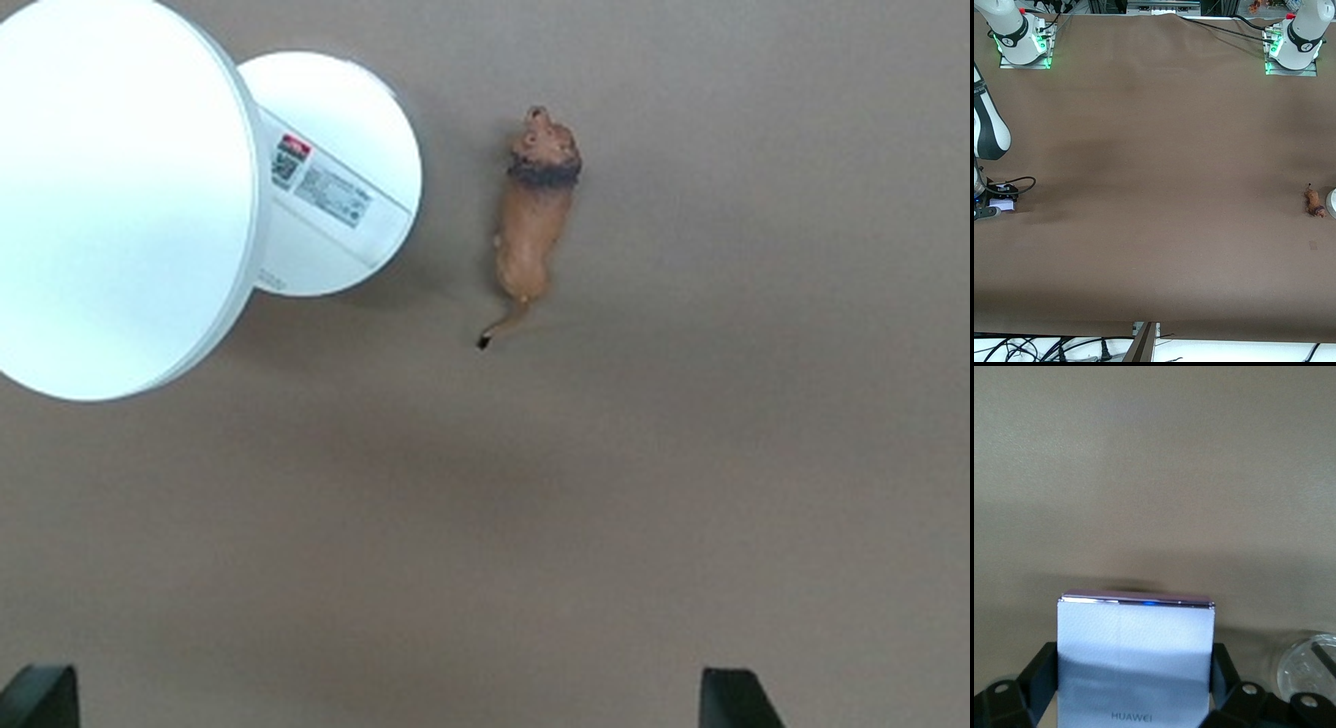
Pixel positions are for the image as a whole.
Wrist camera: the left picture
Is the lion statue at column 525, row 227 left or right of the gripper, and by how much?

4 cm right.

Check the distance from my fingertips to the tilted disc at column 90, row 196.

18 cm.

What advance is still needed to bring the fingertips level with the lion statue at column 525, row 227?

33 cm.

